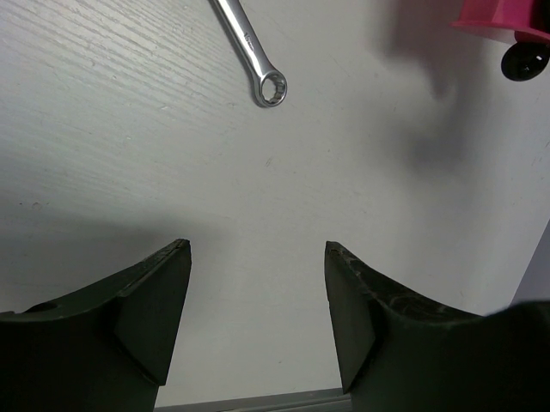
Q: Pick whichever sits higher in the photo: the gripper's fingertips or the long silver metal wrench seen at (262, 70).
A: the long silver metal wrench seen at (262, 70)
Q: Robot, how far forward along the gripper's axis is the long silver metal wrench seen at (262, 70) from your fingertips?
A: 4.8 inches
